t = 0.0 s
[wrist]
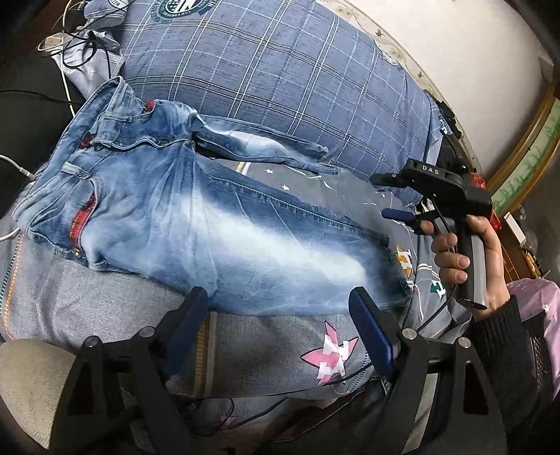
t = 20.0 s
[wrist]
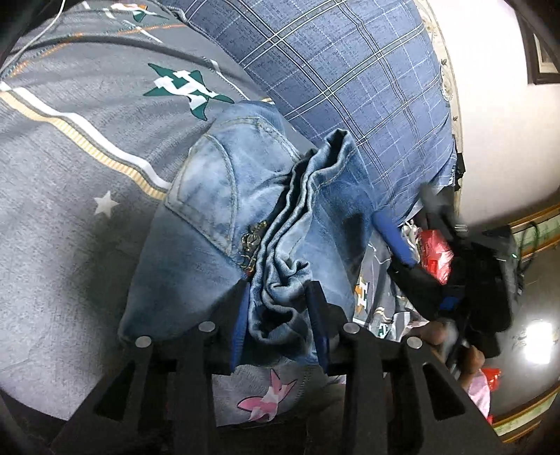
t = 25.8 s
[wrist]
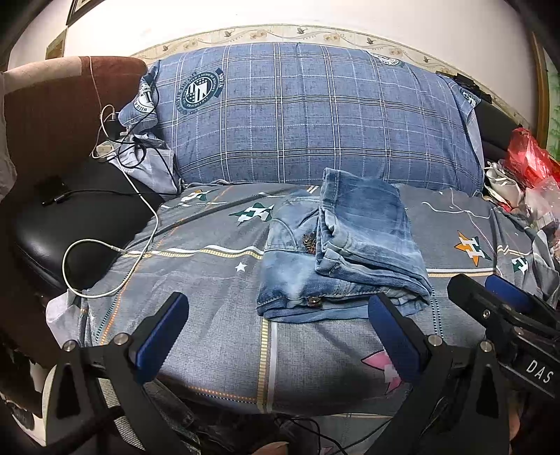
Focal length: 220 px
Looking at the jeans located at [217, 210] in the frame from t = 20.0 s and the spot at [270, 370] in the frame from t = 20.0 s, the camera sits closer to the jeans located at [217, 210] in the frame from t = 20.0 s.
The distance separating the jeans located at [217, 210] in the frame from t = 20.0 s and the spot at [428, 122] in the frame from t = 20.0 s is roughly 61.5 cm.
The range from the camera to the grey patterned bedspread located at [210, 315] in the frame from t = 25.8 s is 22.5 cm.
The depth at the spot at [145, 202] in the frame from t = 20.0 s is 11.5 cm.
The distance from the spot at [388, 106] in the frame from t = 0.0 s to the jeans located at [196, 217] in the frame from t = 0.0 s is 61.9 cm.
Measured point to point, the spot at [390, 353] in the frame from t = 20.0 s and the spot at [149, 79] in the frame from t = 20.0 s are 25.1 cm apart.
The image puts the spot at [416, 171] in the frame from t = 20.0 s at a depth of 55.9 cm.
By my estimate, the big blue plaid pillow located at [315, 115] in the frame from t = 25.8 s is 50.2 cm from the camera.
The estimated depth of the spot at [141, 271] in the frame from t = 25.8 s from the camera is 27.9 cm.
